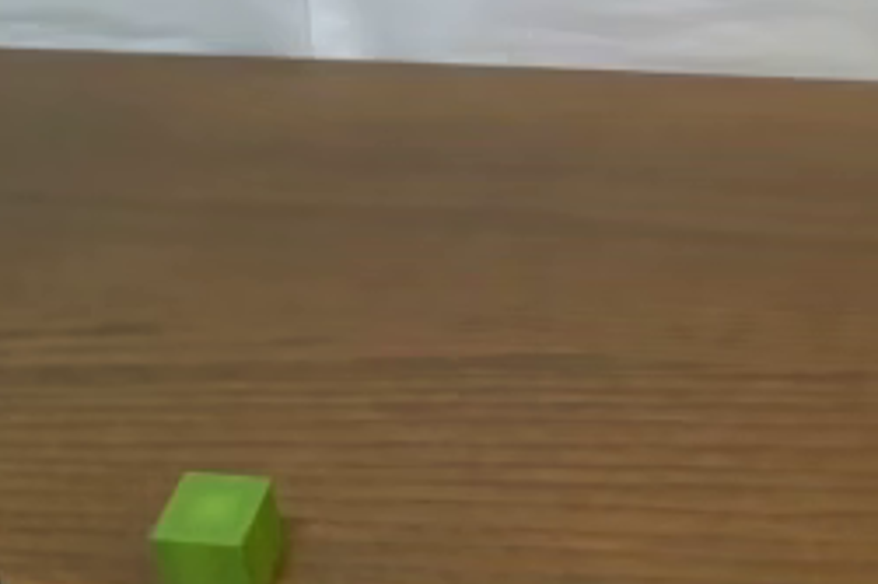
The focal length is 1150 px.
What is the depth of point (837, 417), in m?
0.388
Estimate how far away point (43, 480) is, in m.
0.367
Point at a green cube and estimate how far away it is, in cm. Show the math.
Position in the image: (218, 536)
Opposite edges: (152, 542), (285, 542)
Apparent size = 285 − 152 = 133 px
Actual size ≈ 3.6 cm
Distance from the camera = focal length × actual size / apparent size = 1150 × 3.6 / 133 = 31.1 cm
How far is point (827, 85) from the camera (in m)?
0.622
